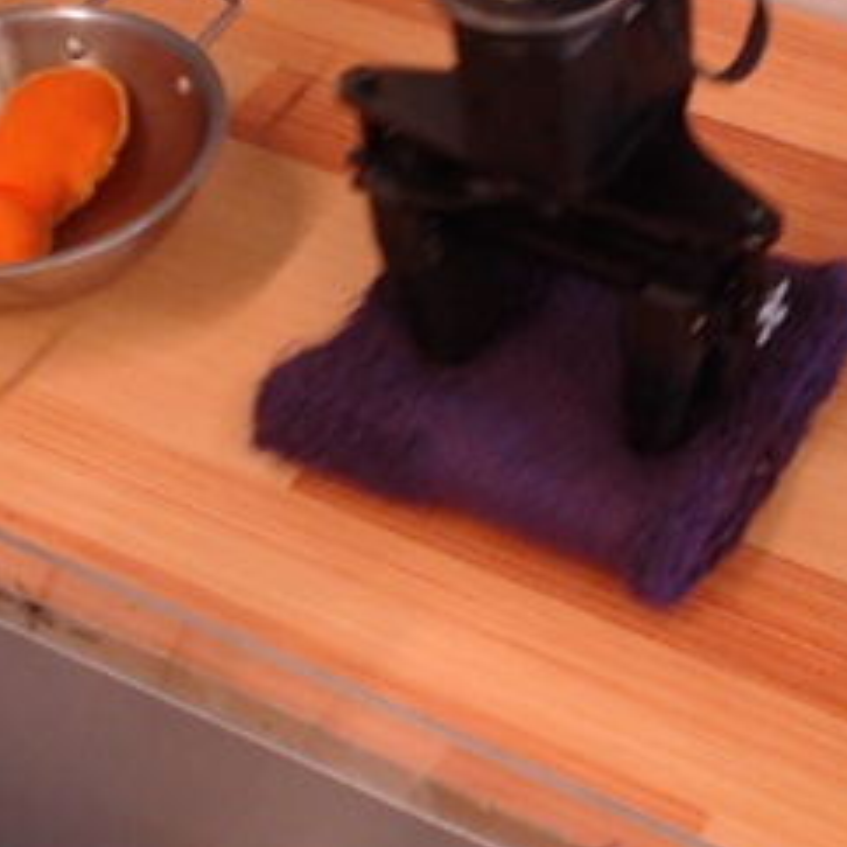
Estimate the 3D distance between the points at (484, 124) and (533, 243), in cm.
3.5
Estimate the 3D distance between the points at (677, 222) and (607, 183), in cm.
1.8
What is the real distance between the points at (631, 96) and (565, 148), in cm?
2.1
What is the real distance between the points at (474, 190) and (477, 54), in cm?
4.8
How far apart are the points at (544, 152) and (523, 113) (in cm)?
0.9
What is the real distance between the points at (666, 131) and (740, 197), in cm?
2.6
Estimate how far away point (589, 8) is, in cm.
39.1
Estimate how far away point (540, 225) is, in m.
0.44
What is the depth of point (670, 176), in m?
0.42
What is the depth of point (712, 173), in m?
0.42
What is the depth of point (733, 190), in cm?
42.0
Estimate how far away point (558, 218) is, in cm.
44.4
